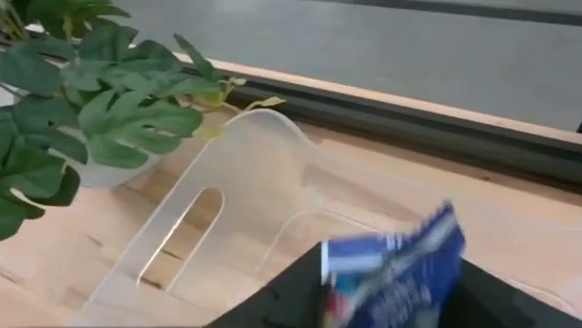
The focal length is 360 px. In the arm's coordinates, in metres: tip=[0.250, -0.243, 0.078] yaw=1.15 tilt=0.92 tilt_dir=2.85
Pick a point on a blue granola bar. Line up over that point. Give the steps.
Blue granola bar: pixel (391, 285)
Where the gripper would land: (393, 319)
Error right in the picture ≈ 0.005 m
Error up in the picture ≈ -0.019 m (measured parallel to the ground, though from here the point appears above the landing spot)
Picture right, in the arm's axes = (cos(yaw), sin(yaw)) = (cos(1.15), sin(1.15)) = (0.408, 0.913)
Picture up, in the arm's axes = (-sin(yaw), cos(yaw)) = (-0.913, 0.408)
Move = error right * picture right + error up * picture up = 0.005 * (0.408, 0.913) + (-0.019) * (-0.913, 0.408) = (0.019, -0.003) m
New position = tip + move = (0.250, -0.243) + (0.019, -0.003) = (0.269, -0.246) m
Length of the move = sqrt(0.019^2 + (-0.003)^2) = 0.019 m
Lined up already (within 0.02 m)? 0.019 < 0.02, so yes
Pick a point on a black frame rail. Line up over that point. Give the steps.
Black frame rail: pixel (452, 125)
Where the gripper would land: (393, 319)
Error right in the picture ≈ 0.047 m
Error up in the picture ≈ 0.117 m
Picture right, in the arm's axes = (cos(yaw), sin(yaw)) = (cos(1.15), sin(1.15)) = (0.408, 0.913)
Picture up, in the arm's axes = (-sin(yaw), cos(yaw)) = (-0.913, 0.408)
Move = error right * picture right + error up * picture up = 0.047 * (0.408, 0.913) + 0.117 * (-0.913, 0.408) = (-0.088, 0.091) m
New position = tip + move = (0.250, -0.243) + (-0.088, 0.091) = (0.162, -0.152) m
Length of the move = sqrt((-0.088)^2 + 0.091^2) = 0.127 m
Lined up already (within 0.02 m)? 0.127 >= 0.02, so no
